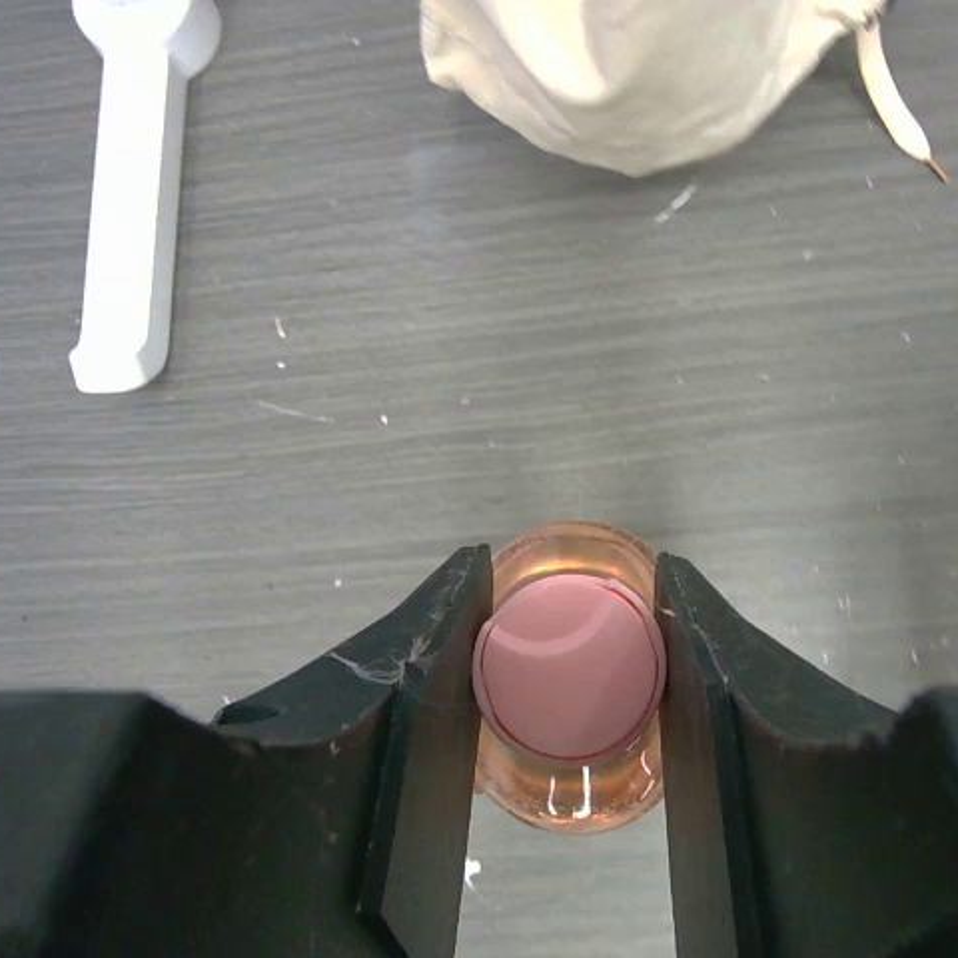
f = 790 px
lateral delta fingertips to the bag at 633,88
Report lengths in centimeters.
1.7 cm to the right
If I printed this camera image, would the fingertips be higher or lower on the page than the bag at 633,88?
lower
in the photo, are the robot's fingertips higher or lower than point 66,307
lower
